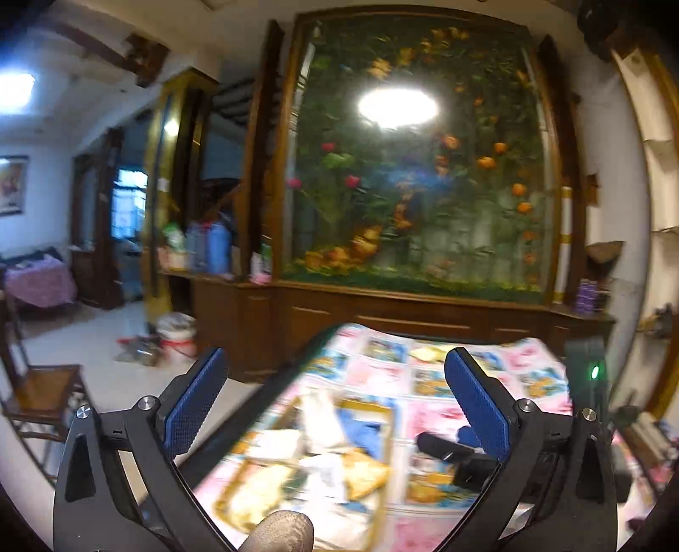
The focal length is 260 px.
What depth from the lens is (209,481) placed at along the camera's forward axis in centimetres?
25.2

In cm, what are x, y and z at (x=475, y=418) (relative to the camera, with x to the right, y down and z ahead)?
(5.0, 5.0, 7.4)

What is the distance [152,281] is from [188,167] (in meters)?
1.04

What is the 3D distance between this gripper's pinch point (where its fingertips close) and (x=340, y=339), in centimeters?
64.0

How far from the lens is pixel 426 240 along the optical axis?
1473 mm

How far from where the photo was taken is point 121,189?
295.5cm

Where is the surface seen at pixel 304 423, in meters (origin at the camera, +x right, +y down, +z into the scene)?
(-0.048, 0.216, 0.344)

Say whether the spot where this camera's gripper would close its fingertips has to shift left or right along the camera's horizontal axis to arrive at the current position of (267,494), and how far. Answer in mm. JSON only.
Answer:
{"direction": "left", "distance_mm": 78}

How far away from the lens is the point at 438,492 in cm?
25.7

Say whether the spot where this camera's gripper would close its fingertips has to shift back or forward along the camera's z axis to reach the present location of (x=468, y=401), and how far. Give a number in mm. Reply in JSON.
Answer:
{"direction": "back", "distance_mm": 49}

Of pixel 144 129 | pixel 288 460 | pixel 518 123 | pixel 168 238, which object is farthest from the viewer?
pixel 144 129

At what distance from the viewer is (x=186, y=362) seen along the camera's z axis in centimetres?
171.5

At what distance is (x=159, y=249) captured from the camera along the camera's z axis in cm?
173.7

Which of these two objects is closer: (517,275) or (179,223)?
(517,275)

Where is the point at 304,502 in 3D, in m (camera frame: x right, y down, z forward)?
(-0.036, 0.256, 0.215)

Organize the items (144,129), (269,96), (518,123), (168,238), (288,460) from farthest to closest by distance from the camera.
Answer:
1. (144,129)
2. (168,238)
3. (269,96)
4. (518,123)
5. (288,460)

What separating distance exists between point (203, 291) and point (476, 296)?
1771mm

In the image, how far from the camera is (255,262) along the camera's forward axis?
1676 millimetres

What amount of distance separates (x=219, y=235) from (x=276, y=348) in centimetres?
87.8

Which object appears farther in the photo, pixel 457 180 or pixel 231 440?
pixel 457 180

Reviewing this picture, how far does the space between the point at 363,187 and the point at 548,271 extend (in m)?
1.32

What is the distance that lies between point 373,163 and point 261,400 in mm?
1390

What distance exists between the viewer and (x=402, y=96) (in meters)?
1.32

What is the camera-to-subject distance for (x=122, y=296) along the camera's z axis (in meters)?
2.78

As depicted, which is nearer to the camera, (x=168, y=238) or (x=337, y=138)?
(x=337, y=138)

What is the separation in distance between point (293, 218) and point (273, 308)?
0.60 meters

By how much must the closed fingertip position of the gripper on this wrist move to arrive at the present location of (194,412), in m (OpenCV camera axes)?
(-0.049, 0.012, -0.059)
